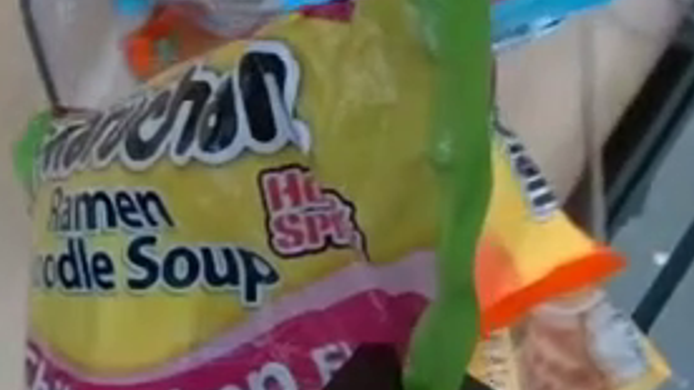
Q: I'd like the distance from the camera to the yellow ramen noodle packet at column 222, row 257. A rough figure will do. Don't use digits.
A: eleven centimetres
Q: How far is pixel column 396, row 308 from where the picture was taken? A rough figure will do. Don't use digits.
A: ten centimetres
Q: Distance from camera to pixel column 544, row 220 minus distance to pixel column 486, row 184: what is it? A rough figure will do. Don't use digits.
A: nineteen centimetres
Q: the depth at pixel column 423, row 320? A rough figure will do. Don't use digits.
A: nine centimetres
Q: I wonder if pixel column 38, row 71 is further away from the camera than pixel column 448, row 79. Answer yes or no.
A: yes
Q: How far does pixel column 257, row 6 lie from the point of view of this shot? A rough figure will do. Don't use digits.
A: eighteen centimetres
